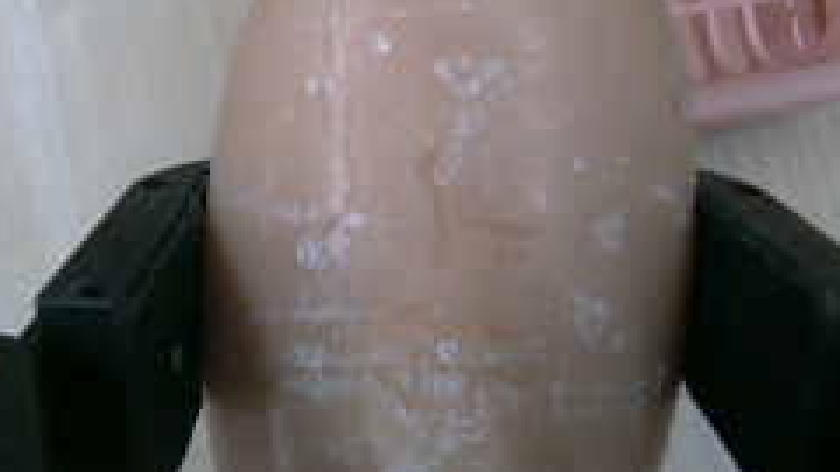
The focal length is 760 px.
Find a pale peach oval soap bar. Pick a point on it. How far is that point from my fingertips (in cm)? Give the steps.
Where the fingertips would meet: at (422, 201), depth ≈ 11.2 cm
Pale peach oval soap bar: at (449, 242), depth ≈ 6.8 cm
Ahead = object depth - fingertip depth = 6.8 - 11.2 = -4.4 cm
Right of the fingertips ≈ -0.1 cm
Down from the fingertips ≈ 0.1 cm
Straight-line distance = √(ahead² + right² + down²) = √((-4.4)² + (-0.1)² + 0.1²) = 4.4 cm
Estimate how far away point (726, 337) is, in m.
0.079
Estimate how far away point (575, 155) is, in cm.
7.0
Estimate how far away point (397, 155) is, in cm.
6.9
